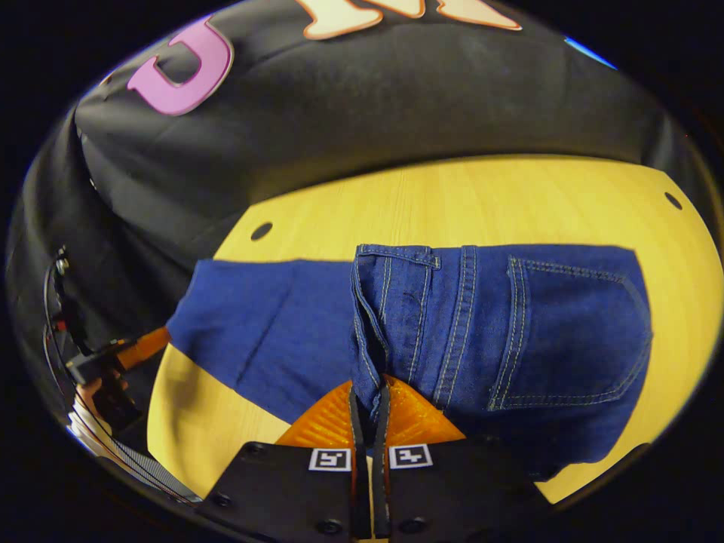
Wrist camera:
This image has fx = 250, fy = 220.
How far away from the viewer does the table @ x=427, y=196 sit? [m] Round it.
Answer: Around 0.30 meters.
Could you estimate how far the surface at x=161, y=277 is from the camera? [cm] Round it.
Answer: It's 59 centimeters away.
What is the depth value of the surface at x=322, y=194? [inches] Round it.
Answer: Roughly 15 inches.
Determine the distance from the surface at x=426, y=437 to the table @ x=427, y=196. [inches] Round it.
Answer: 12 inches
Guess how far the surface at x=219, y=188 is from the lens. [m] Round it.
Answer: It's roughly 0.38 meters from the lens.
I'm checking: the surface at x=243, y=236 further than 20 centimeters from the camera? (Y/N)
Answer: Y
